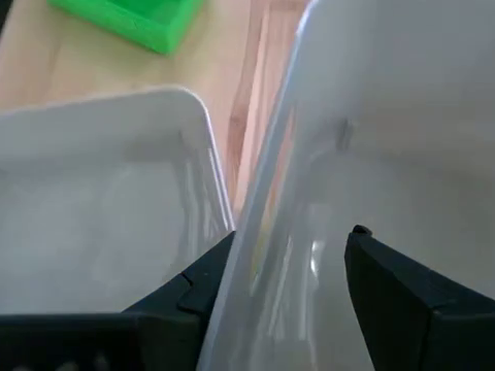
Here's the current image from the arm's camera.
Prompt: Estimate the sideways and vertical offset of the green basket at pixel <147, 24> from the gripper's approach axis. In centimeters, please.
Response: left by 10.5 cm, up by 8.4 cm

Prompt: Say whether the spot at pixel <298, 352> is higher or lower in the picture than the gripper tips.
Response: lower

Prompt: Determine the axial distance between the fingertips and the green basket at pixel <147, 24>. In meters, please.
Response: around 0.197 m

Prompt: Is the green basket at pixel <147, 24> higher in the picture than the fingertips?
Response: yes

